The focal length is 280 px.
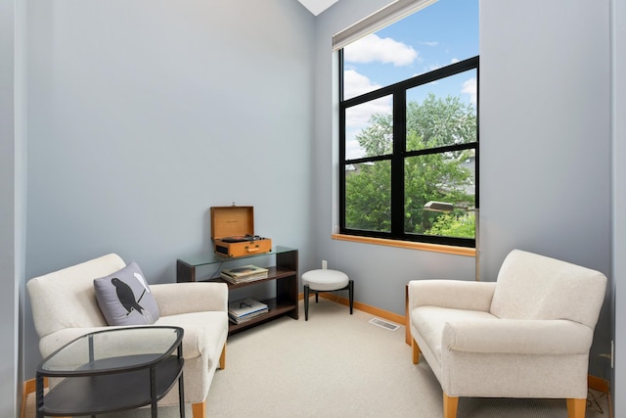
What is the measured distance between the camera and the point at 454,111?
8.25ft

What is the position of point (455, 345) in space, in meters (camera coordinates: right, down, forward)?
(0.68, 0.65, 1.35)

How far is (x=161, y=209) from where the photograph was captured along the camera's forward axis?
7.47 ft

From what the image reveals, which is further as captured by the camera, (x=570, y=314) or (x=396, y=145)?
(x=396, y=145)

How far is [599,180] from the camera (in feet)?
5.70

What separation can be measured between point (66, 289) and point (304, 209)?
2275 mm

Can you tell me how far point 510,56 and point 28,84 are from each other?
10.5ft

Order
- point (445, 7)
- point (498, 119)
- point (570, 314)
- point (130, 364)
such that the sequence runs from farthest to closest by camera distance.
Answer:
point (445, 7)
point (498, 119)
point (570, 314)
point (130, 364)

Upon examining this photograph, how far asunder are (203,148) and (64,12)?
1186 millimetres

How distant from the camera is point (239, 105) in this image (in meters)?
2.73

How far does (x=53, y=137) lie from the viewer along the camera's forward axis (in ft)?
5.89

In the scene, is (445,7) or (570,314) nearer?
(570,314)

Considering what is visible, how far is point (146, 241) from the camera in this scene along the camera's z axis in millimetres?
2197

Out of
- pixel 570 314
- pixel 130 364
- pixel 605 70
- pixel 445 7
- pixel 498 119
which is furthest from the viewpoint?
pixel 445 7

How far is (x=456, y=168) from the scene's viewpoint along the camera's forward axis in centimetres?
249

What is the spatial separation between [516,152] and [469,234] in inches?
29.2

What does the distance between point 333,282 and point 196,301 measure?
4.21ft

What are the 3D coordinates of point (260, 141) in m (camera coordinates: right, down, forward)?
(-0.54, -0.69, 2.90)

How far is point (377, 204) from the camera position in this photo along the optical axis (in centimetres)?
308

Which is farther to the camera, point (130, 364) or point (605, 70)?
point (605, 70)

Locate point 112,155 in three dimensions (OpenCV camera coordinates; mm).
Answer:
(-1440, -387, 2035)

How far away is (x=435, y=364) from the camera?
5.12 ft

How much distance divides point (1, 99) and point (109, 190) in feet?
3.37
